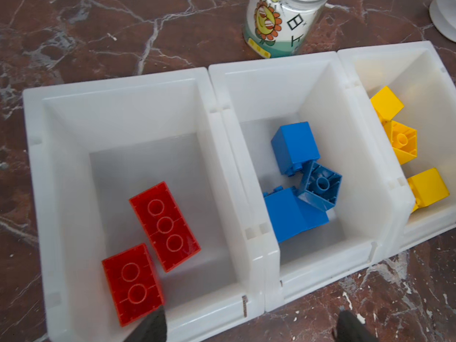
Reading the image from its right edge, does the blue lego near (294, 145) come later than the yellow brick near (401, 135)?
yes
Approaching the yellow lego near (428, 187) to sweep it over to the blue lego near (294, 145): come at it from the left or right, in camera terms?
right
